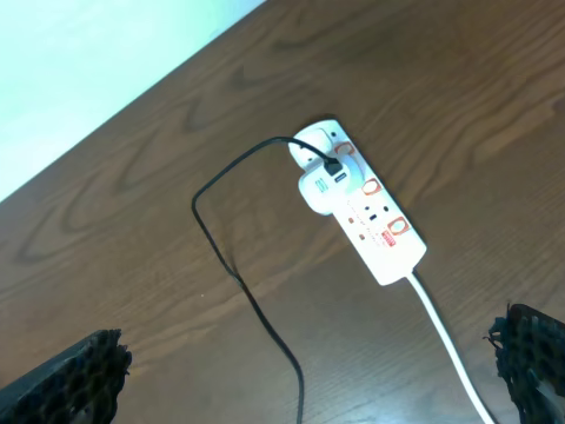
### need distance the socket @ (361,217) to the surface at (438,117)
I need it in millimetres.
151

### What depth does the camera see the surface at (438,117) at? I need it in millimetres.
440

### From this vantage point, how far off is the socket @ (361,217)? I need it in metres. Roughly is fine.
0.43

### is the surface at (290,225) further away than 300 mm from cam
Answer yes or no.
yes

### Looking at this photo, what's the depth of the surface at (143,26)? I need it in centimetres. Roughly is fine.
48

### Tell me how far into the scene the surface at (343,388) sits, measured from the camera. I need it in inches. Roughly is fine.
17

